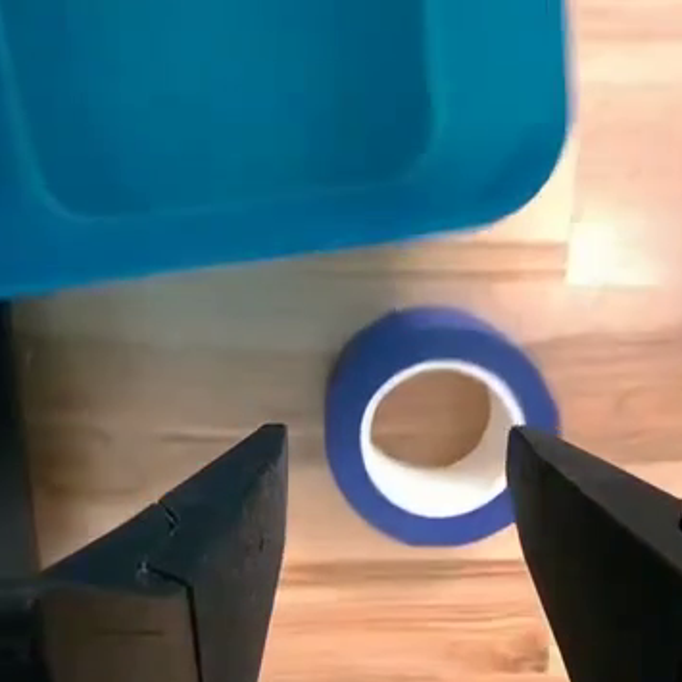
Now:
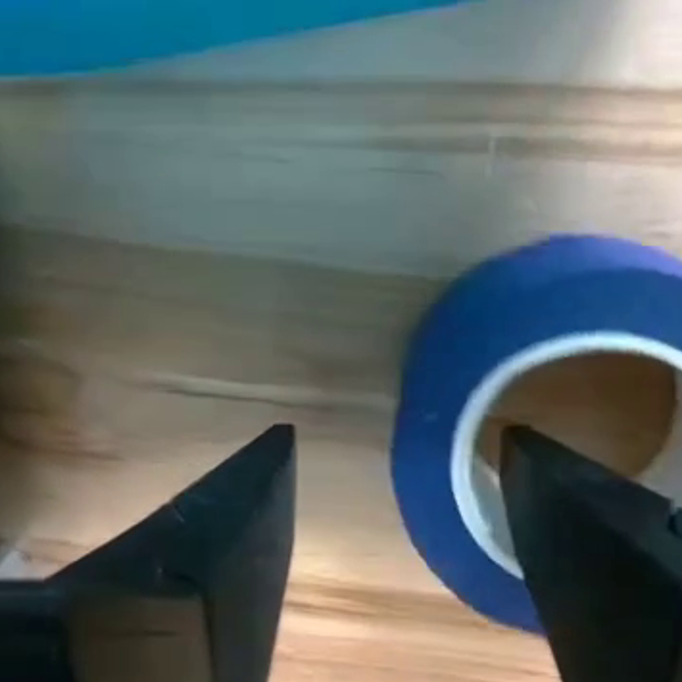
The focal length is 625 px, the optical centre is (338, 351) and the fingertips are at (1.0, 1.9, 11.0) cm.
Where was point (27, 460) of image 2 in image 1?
[71, 501]
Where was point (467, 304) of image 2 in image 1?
[357, 352]
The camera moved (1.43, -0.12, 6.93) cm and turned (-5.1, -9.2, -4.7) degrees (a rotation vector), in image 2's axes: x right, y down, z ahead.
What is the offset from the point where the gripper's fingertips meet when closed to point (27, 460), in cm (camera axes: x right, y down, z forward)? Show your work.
In image 1: (71, 501)
Lens distortion: small
With the camera's turn undone = (71, 501) rotated by (5.1, 9.2, 4.7) degrees = (178, 420)
Shift in x = 178 - 27 = 151 px
Pixels from centre = 178 - 338 = -160 px
Depth = (focal length · move right - pixels from centre · move ahead) / shift = (625 · 1.43 - (-160) · 6.93) / 151 = (893.75 - (-1108.8)) / 151 = 2002.55 / 151 = 13.3 cm
Right of the camera = (x - centre x) · depth / focal length = (27 - 338) · 13.3 / 625 = -6.6 cm
Down from the camera = (y - centre y) · depth / focal length = (460 - 351) · 13.3 / 625 = 2.3 cm
From the fingertips = (right, down, depth) - fingertips = (-6.6, 2.3, 13.3) - (1.0, 1.9, 11.0) = (-7.6, 0.4, 2.3) cm
Would closing now pinch that exact spot? no
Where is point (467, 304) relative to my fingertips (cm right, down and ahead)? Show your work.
In image 1: (357, 352)
Lens distortion: too large to triangulate
Estimated depth ≈ 10.0 cm
Right of the camera = (x - centre x) · depth / focal length = (467 - 338) · 10.0 / 625 = 2.1 cm
Down from the camera = (y - centre y) · depth / focal length = (304 - 351) · 10.0 / 625 = -0.8 cm
From the fingertips = (right, down, depth) - fingertips = (2.1, -0.8, 10.0) - (1.0, 1.9, 11.0) = (1.1, -2.7, -1.0) cm
Would closing now pinch that exact spot? no
